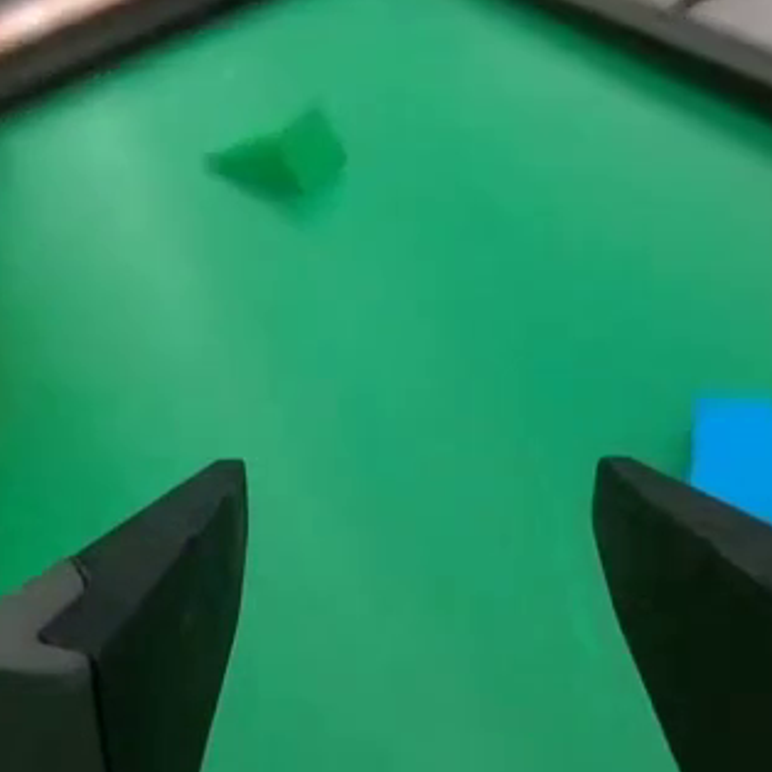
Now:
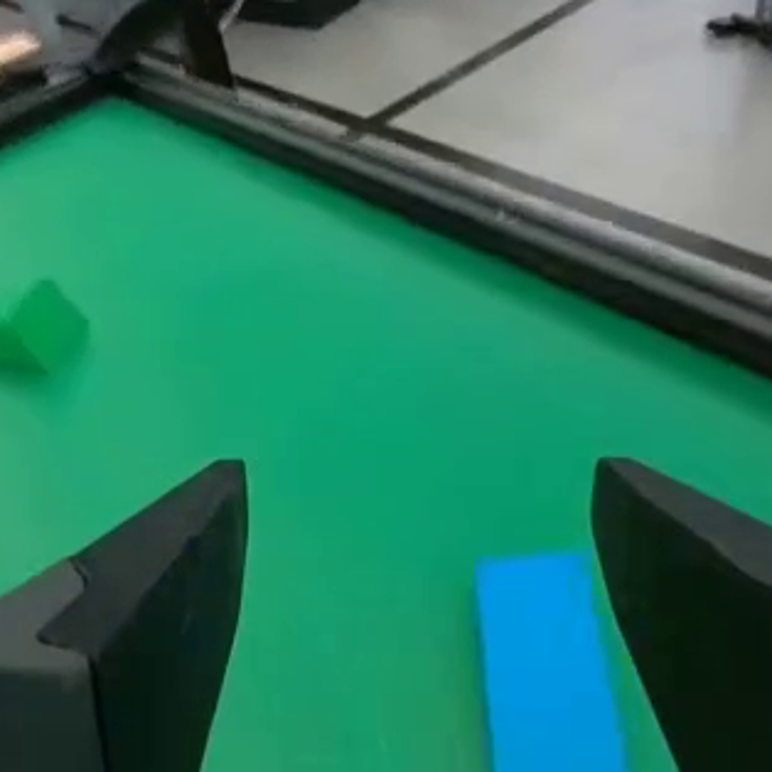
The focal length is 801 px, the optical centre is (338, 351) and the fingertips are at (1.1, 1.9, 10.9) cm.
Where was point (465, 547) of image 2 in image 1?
[693, 390]
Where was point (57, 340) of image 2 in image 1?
[317, 164]
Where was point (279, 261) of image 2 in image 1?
[538, 112]
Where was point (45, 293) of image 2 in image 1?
[312, 123]
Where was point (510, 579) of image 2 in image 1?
[730, 423]
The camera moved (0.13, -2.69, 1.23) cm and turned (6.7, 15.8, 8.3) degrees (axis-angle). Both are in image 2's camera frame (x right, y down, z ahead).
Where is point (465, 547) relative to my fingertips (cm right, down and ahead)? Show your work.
Same point in image 1: (693, 390)
Lens distortion: small
With the camera's turn undone = (693, 390) rotated by (-6.7, -15.8, -8.3) degrees = (463, 445)
Shift in y = 445 - 547 = -102 px
Pixels from centre = 445 - 351 = 94 px
Depth = (focal length · move down - pixels from centre · move ahead) / shift = (801 · (-2.69) - 94 · 1.23) / (-102) = (-2154.69 - 115.62) / (-102) = -2270.31 / (-102) = 22.3 cm
Right of the camera = (x - centre x) · depth / focal length = (465 - 338) · 22.3 / 801 = 3.5 cm
Down from the camera = (y - centre y) · depth / focal length = (547 - 351) · 22.3 / 801 = 5.5 cm
Offset = (right, down, depth) - fingertips = (3.5, 5.5, 22.3) - (1.1, 1.9, 10.9) = (2.4, 3.6, 11.4) cm
Between the fingers? no
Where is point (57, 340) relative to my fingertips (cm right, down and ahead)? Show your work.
Same point in image 1: (317, 164)
Lens distortion: small
With the camera's turn undone = (317, 164) rotated by (-6.7, -15.8, -8.3) degrees = (70, 275)
Shift in y = 275 - 340 = -65 px
Pixels from centre = 275 - 351 = -76 px
Depth = (focal length · move down - pixels from centre · move ahead) / shift = (801 · (-2.69) - (-76) · 1.23) / (-65) = (-2154.69 - (-93.48)) / (-65) = -2061.21 / (-65) = 31.7 cm
Right of the camera = (x - centre x) · depth / focal length = (57 - 338) · 31.7 / 801 = -11.1 cm
Down from the camera = (y - centre y) · depth / focal length = (340 - 351) · 31.7 / 801 = -0.4 cm
Offset = (right, down, depth) - fingertips = (-11.1, -0.4, 31.7) - (1.1, 1.9, 10.9) = (-12.2, -2.3, 20.8) cm
Between the fingers? no
